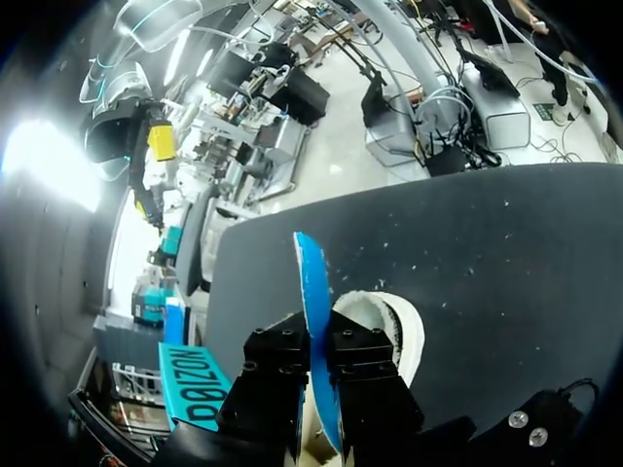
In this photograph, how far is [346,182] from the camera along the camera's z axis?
1333 millimetres

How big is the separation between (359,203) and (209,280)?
3.844 ft

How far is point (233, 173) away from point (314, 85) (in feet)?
5.64

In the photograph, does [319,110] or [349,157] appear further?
[319,110]

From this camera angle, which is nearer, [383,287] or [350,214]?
[383,287]

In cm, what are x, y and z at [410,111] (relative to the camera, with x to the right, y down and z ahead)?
(36.1, -49.9, 62.8)

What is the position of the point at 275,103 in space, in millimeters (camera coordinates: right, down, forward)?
(-410, -1340, 1681)

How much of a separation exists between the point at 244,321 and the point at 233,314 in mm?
64

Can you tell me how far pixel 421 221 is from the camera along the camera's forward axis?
0.572ft

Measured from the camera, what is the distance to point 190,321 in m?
1.03

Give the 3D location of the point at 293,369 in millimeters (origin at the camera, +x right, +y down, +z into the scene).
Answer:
(-9, 50, 68)

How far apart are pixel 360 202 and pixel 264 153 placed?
2148 millimetres

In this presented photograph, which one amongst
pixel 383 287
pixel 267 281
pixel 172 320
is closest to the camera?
pixel 383 287

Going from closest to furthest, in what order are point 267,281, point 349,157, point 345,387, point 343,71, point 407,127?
point 345,387 < point 267,281 < point 407,127 < point 349,157 < point 343,71

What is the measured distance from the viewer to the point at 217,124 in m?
1.57

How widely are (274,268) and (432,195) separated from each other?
25.7 cm

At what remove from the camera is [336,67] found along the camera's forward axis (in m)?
2.06

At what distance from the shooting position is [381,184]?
3.642 feet

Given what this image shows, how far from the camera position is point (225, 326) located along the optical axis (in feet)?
1.40

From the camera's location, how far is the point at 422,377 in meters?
0.13

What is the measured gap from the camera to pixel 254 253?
40.1 centimetres

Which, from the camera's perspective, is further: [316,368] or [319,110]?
[319,110]

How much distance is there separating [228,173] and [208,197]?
1.86m
